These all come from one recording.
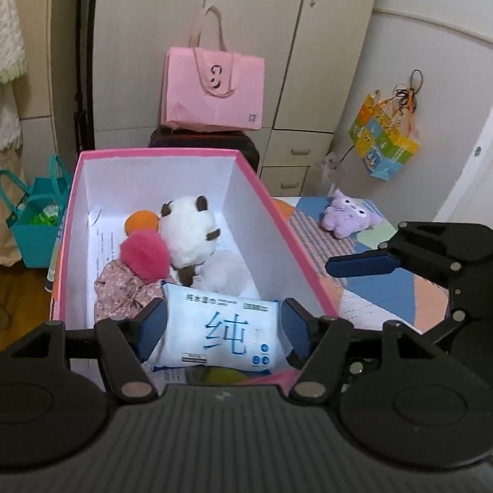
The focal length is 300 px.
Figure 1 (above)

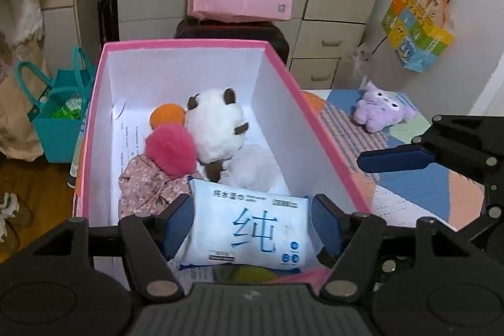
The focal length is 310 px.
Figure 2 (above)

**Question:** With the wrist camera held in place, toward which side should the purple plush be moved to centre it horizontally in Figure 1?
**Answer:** left

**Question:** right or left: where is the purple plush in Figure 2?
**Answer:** right

